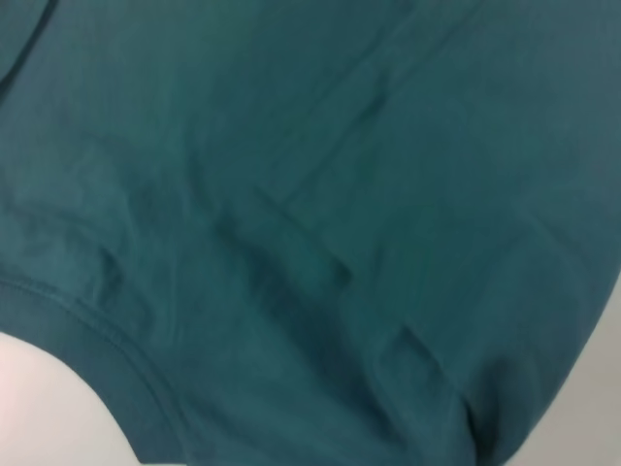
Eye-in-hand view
the depth at the spot at column 549, row 26? (in inches) 10.8in
What's the z-distance of the spot at column 421, row 159 from the camera? (in inches) 10.7in
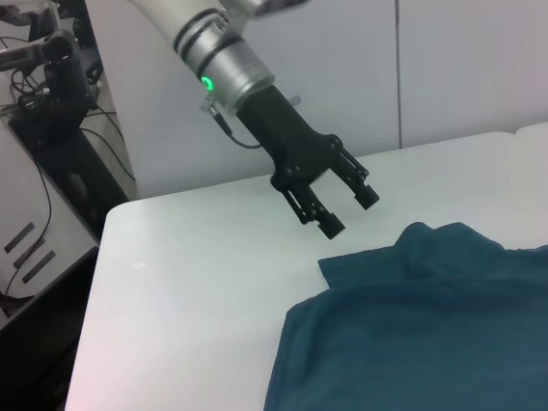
the depth at the spot at column 31, row 34? (in inches) 68.8in
What's the z-distance of the spot at column 73, row 344 from the camera? (in inches) 29.4in
